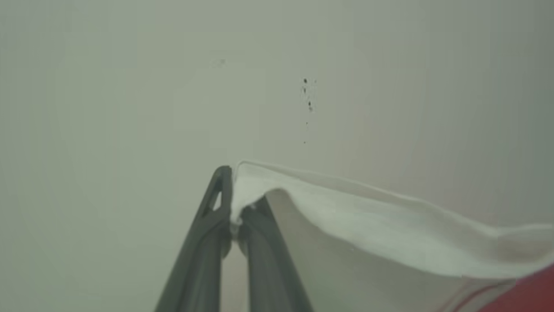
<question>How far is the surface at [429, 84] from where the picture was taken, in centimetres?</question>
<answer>I'd estimate 35 cm.</answer>
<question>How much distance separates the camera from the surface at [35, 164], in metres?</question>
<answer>I'd say 0.24 m.</answer>
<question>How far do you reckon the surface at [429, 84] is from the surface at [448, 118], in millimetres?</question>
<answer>About 47 mm, straight-line.</answer>
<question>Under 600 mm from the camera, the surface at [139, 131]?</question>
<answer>yes</answer>
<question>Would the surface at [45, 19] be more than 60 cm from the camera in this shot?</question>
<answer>no</answer>
